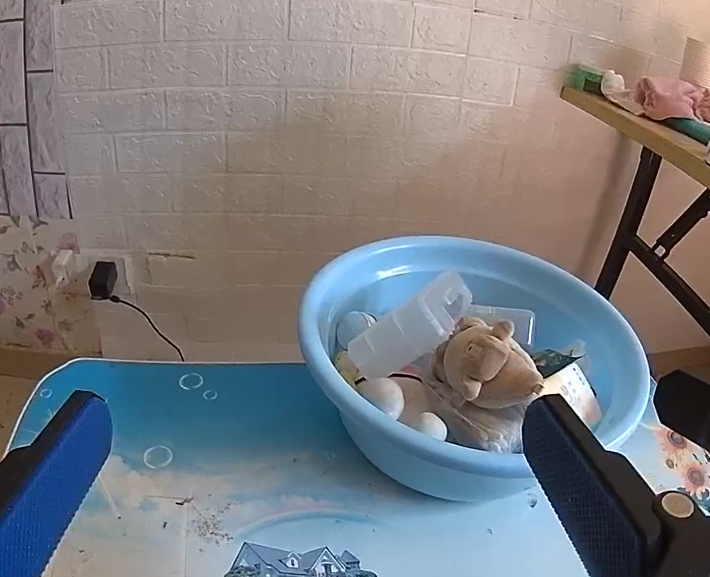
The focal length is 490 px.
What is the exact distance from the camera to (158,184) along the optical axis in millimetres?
787

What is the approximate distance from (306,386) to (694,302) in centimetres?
64.4

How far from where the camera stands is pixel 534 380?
0.836 feet

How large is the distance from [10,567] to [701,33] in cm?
117.5

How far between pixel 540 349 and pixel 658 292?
935 millimetres

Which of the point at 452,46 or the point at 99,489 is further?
the point at 452,46

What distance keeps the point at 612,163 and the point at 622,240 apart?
16.4 centimetres

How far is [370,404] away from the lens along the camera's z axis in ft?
0.847

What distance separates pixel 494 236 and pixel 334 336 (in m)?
0.661

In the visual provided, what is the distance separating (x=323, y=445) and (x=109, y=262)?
0.691m

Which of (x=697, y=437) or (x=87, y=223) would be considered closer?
(x=697, y=437)

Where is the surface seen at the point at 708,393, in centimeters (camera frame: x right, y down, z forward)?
(10.1, 3.1, 11.1)

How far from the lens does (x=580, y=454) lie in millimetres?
86

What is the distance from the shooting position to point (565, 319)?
1.297 feet

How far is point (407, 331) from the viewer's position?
0.933 ft

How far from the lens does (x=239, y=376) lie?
1.300 ft

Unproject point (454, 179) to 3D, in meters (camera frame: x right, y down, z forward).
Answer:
(0.180, -0.193, 0.856)

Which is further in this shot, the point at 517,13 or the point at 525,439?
the point at 517,13

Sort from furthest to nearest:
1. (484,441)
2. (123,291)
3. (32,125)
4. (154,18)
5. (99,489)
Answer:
(123,291) > (32,125) > (154,18) > (99,489) > (484,441)

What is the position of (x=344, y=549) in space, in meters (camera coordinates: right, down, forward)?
(-0.004, 0.163, 0.275)

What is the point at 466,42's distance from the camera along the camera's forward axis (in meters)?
0.717

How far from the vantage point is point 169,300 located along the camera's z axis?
0.922 metres

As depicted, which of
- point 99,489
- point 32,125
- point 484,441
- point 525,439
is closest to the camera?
point 525,439
